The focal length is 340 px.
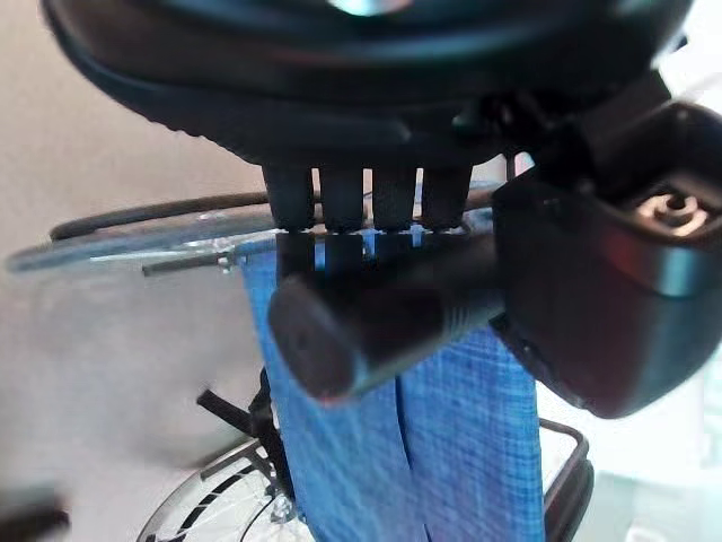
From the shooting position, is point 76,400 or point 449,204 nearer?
point 449,204

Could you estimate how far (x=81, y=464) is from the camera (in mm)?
583

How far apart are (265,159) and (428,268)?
0.05 meters

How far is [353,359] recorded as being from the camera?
0.08 metres

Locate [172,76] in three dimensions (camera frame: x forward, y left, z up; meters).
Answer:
(0.050, 0.030, 0.030)

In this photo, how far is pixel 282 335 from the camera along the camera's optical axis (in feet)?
0.33

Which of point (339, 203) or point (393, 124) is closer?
point (393, 124)

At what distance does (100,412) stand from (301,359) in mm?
724

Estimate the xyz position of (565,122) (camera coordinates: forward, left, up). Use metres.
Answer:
(0.052, -0.029, 0.024)

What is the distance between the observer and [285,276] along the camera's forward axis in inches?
4.83

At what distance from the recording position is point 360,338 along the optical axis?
0.08 meters

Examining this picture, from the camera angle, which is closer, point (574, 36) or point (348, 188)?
point (574, 36)

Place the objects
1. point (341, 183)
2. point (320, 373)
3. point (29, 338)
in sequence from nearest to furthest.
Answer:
point (320, 373)
point (341, 183)
point (29, 338)

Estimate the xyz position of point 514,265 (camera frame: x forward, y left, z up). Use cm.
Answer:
(6.8, -2.8, 0.3)

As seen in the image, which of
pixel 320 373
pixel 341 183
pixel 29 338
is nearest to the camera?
pixel 320 373

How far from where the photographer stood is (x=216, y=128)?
6.2 centimetres

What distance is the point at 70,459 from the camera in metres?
0.57

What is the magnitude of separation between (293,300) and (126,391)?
0.72m

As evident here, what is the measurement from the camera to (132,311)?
636 mm

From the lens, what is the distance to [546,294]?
64 millimetres

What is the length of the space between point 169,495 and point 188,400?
0.20 metres

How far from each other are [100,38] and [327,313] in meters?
0.06

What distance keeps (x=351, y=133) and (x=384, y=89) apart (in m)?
0.01
